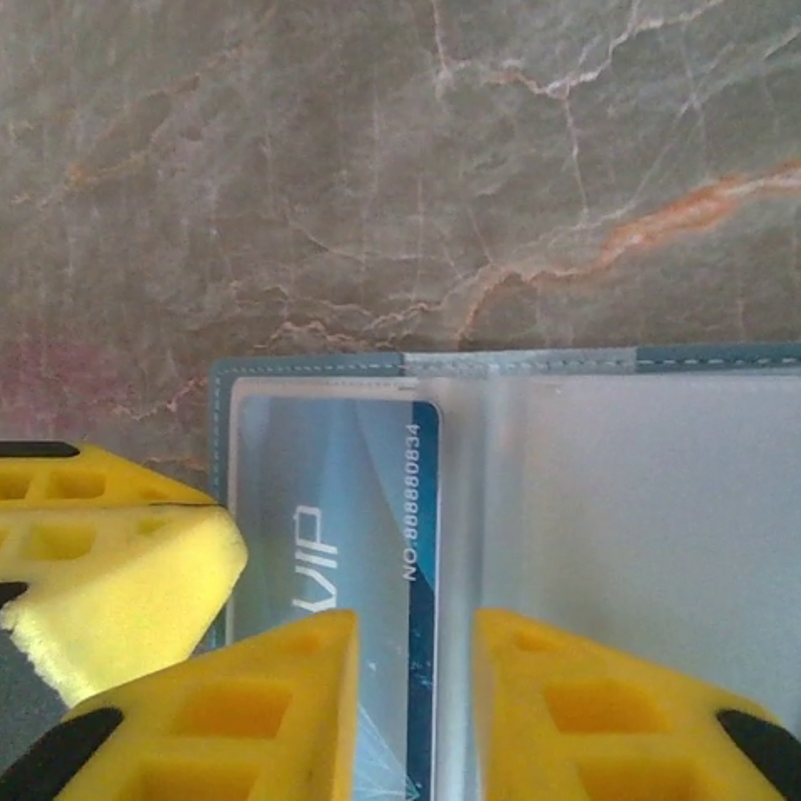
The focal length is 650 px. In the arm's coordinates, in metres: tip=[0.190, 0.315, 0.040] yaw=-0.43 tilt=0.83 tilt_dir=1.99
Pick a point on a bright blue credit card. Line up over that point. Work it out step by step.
Bright blue credit card: at (336, 474)
Spot straight below the gripper: (498, 609)
Offset right in the picture ≈ -0.037 m
Offset up in the picture ≈ 0.021 m
Picture right, in the arm's axes = (cos(yaw), sin(yaw)) = (cos(-0.43), sin(-0.43)) = (0.909, -0.417)
Picture up, in the arm's axes = (-sin(yaw), cos(yaw)) = (0.417, 0.909)
Move = offset right × picture right + offset up × picture up = -0.037 × (0.909, -0.417) + 0.021 × (0.417, 0.909) = (-0.025, 0.035) m
New position = tip + move = (0.190, 0.315) + (-0.025, 0.035) = (0.165, 0.350) m
Distance to move = √((-0.025)² + 0.035²) = 0.043 m
Already lined up (within 0.02 m)? 0.043 ≥ 0.02, so no
